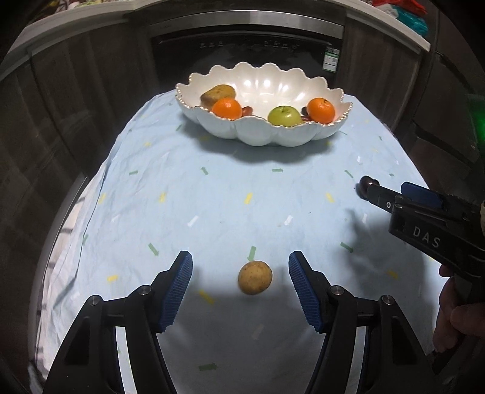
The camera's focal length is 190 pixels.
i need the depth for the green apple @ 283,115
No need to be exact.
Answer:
From the viewpoint of this photo, the green apple @ 283,115 is 22 cm away.
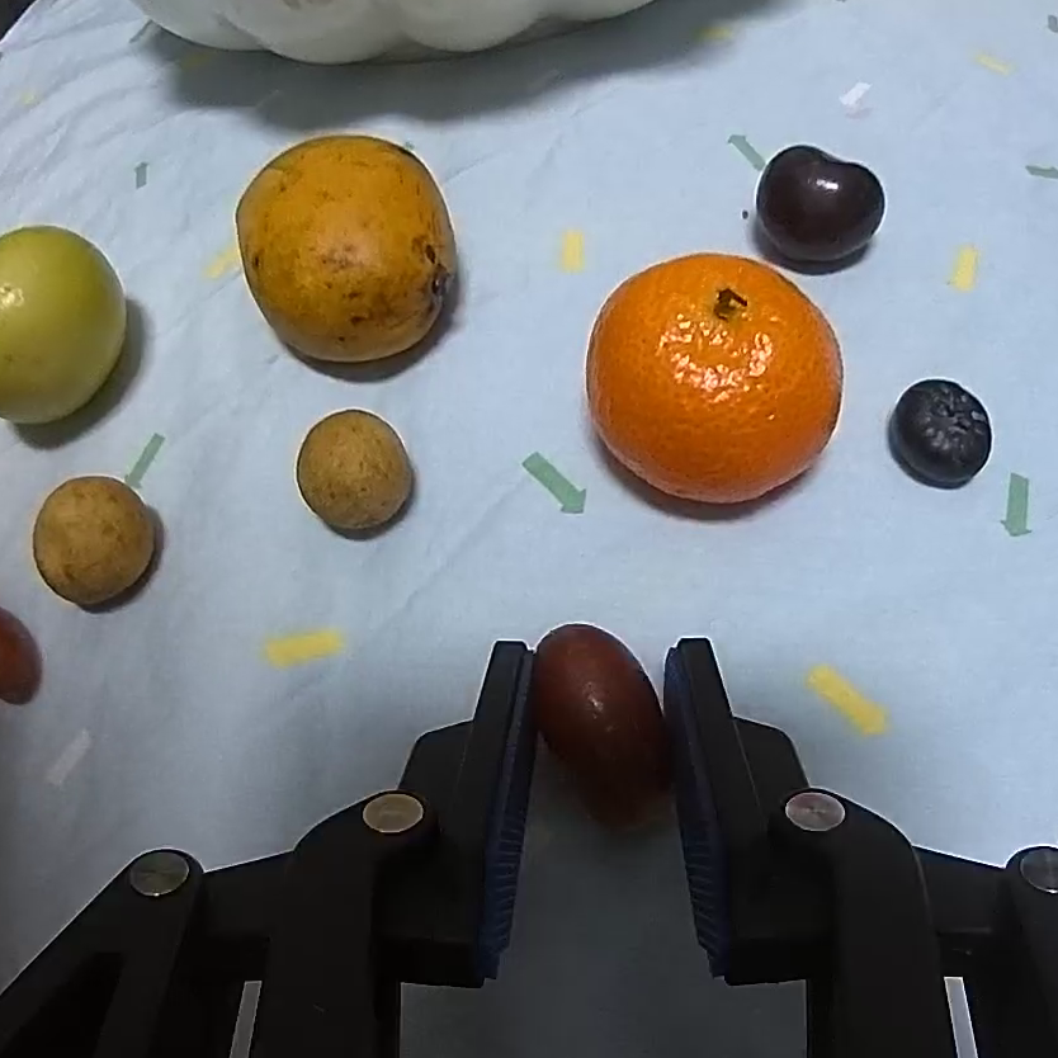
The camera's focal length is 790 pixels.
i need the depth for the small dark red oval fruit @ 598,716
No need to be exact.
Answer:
From the viewpoint of this photo, the small dark red oval fruit @ 598,716 is 11 cm away.
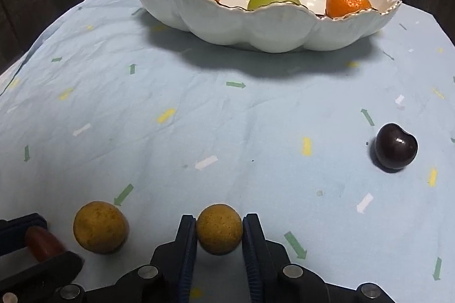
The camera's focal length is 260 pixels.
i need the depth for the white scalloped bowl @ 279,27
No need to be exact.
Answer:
From the viewpoint of this photo, the white scalloped bowl @ 279,27 is 15 cm away.
